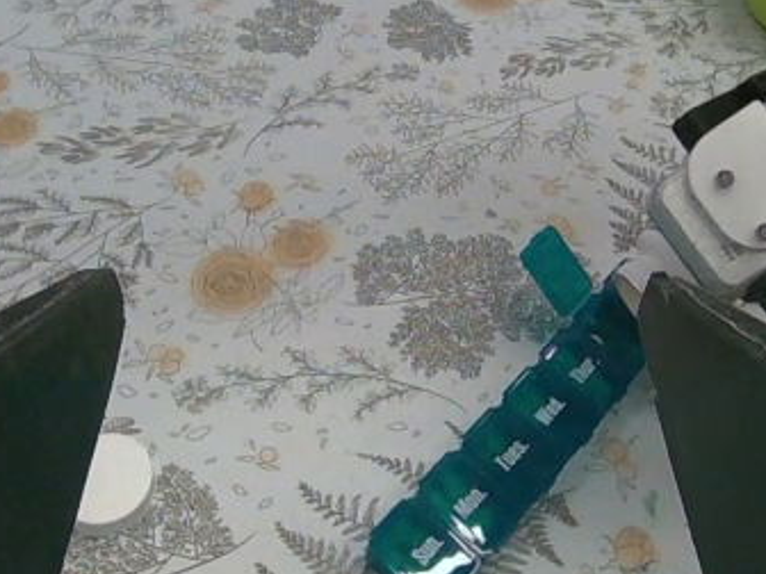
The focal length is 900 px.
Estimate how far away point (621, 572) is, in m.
0.370
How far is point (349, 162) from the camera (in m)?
0.503
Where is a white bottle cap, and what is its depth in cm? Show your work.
Location: (121, 474)
Opposite edges: (107, 534), (131, 439)
Apparent size = sqrt((131 - 107)^2 + (534 - 439)^2) = 98 px
True size: about 3.8 cm
Depth = focal length * true size / apparent size = 900 * 3.8 / 98 = 34.9 cm
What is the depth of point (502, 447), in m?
0.374
